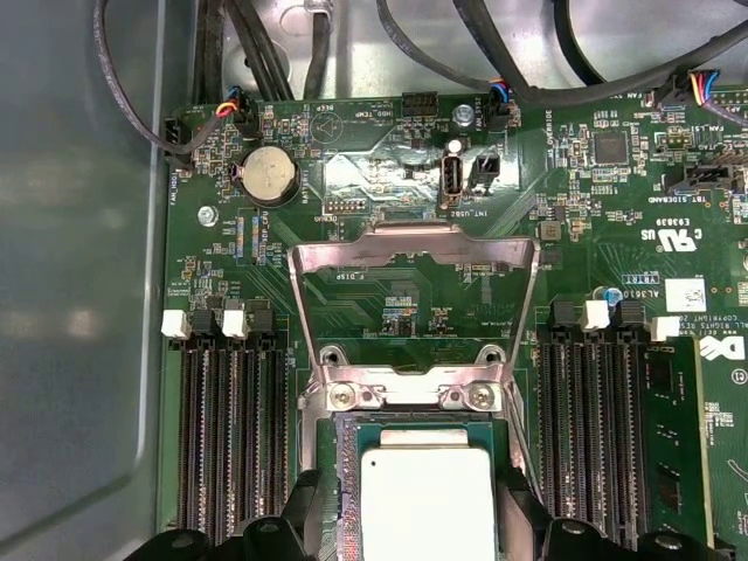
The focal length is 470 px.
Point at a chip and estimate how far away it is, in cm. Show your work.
Pixel: (611, 146)
Endpoints: (594, 148), (627, 148)
Apparent size = 627 - 594 = 33 px
Physical size: about 1.1 cm
Distance from the camera = focal length * physical size / apparent size = 470 * 1.1 / 33 = 15.7 cm
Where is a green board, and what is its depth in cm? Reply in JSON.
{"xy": [643, 240], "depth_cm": 16.0}
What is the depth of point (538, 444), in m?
0.155
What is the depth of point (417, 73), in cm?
18.6
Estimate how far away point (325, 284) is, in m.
0.167
